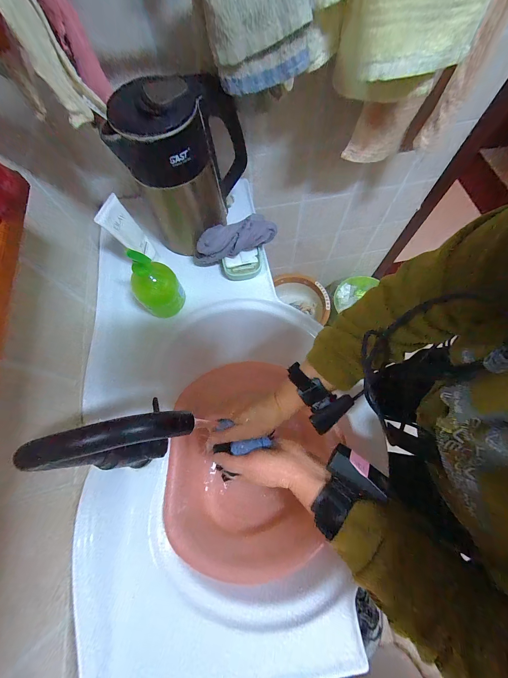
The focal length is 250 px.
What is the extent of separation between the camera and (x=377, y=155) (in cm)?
55.4

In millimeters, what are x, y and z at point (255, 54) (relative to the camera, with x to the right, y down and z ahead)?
(2, -363, 319)

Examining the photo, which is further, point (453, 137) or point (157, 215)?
point (453, 137)

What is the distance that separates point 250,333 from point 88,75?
474mm

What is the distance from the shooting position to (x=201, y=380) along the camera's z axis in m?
0.49

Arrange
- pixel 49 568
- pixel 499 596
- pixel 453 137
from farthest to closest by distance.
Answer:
pixel 453 137 > pixel 49 568 > pixel 499 596

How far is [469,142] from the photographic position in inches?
25.30

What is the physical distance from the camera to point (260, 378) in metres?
0.50

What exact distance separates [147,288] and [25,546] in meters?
0.37

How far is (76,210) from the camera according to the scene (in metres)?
0.49

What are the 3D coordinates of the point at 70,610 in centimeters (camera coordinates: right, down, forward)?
(-23.8, 35.2, 32.5)

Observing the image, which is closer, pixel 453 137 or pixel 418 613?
pixel 418 613

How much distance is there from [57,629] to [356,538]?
0.37 metres

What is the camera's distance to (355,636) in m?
0.33

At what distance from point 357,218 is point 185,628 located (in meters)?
1.01

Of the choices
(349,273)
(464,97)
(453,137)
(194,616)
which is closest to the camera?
(194,616)

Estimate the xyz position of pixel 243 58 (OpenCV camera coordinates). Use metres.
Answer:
(-0.014, -0.359, 0.321)

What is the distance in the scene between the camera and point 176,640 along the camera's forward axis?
1.133ft

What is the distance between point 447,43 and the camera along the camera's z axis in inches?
13.62

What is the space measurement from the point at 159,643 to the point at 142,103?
74.3cm

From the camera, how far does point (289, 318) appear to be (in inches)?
20.52

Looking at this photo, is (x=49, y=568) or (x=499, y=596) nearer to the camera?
(x=499, y=596)

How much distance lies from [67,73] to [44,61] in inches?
1.53
